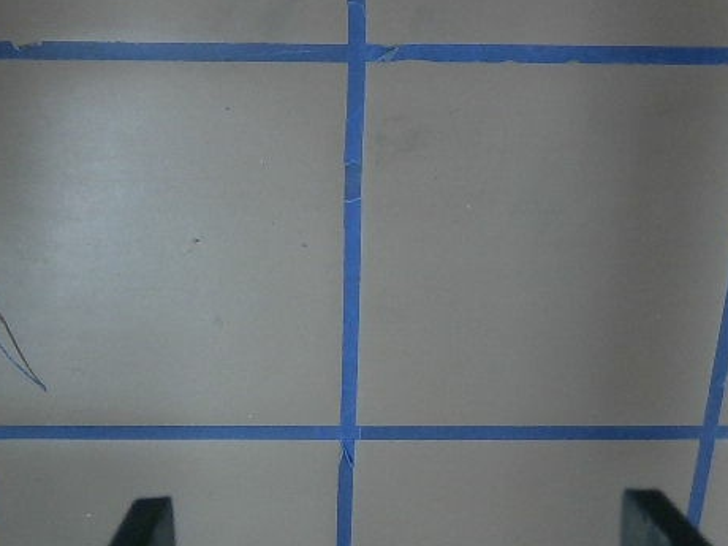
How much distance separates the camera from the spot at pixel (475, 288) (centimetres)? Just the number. 45.8
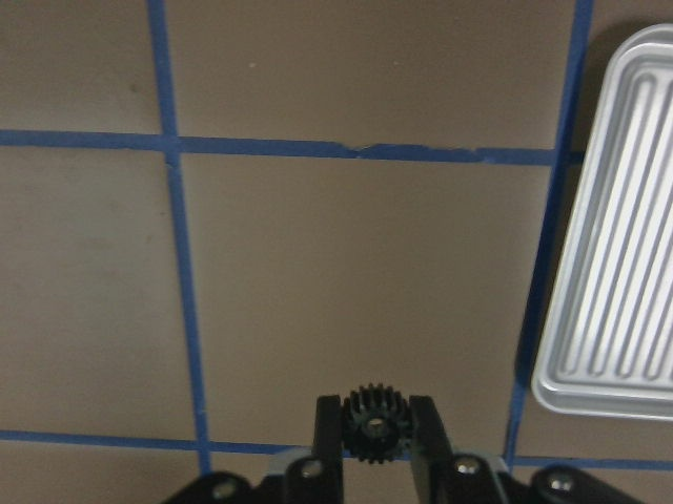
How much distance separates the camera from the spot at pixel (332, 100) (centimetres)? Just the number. 29.4
